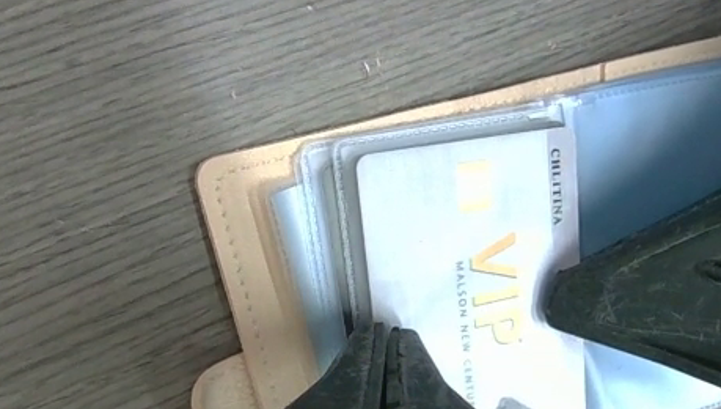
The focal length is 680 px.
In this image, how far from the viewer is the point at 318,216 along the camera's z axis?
14.6 centimetres

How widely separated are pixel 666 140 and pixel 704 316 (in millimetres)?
51

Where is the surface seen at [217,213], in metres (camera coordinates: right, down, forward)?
(-0.029, 0.002, 0.140)

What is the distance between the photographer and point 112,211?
5.23 inches

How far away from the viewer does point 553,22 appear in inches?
6.45

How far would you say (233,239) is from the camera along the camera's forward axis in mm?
142

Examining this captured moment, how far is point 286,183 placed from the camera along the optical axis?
0.473ft

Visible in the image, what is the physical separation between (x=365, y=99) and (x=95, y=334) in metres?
0.07

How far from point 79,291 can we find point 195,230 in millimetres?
25

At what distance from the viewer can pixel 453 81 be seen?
156 millimetres

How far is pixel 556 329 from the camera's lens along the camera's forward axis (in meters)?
0.17

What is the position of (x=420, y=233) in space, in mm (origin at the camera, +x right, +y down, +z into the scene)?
(14, 7, 152)

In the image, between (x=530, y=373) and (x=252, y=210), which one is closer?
(x=252, y=210)

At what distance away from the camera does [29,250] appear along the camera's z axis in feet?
0.42

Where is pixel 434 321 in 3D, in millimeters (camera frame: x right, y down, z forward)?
(17, 27, 156)

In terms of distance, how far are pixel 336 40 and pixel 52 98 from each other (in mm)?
56

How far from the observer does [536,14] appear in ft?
0.53

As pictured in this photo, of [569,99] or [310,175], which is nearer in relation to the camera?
[310,175]

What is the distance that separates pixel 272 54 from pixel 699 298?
0.11 m

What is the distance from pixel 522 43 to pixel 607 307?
0.07m

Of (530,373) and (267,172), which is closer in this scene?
(267,172)
